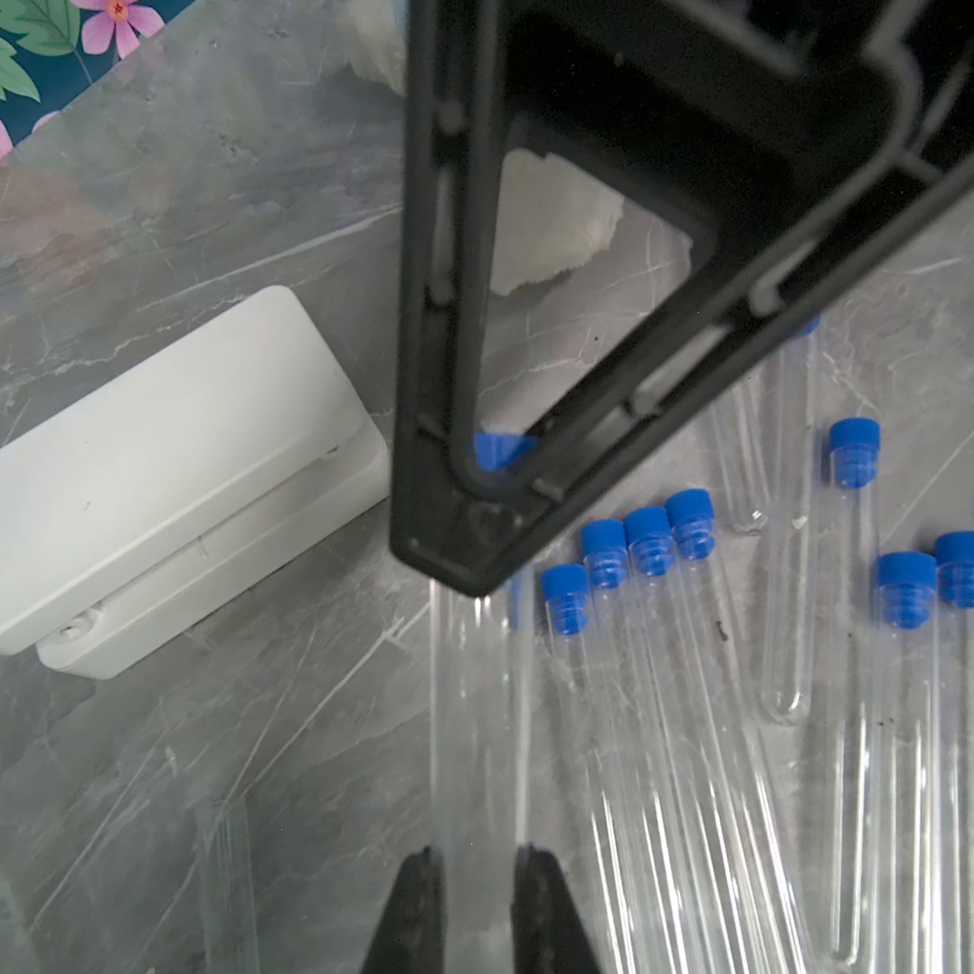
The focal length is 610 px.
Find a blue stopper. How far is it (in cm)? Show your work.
Pixel: (909, 568)
Edges: (906, 552), (906, 629)
Apparent size = 629 - 552 = 77 px
Real size ≈ 2.3 cm
Distance = focal length · real size / apparent size = 610 · 2.3 / 77 = 18.2 cm
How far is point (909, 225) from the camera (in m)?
0.060
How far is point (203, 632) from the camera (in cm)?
23.4
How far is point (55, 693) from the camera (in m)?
0.234
